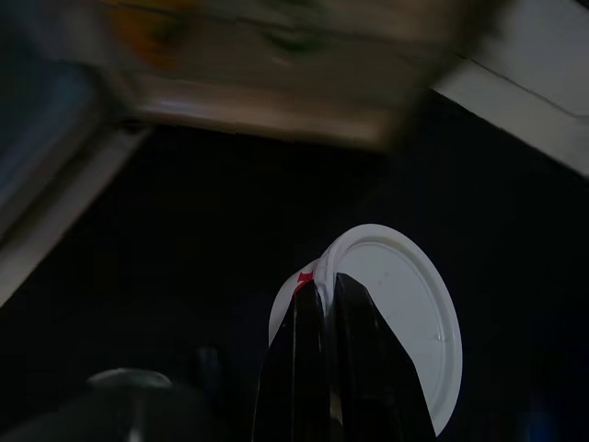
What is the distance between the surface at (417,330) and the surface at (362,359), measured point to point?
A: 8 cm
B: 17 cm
A
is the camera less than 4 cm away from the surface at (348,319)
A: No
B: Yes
A
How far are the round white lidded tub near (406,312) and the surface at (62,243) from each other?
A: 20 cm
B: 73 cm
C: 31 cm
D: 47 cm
B
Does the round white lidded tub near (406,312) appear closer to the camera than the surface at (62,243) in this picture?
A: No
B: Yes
B
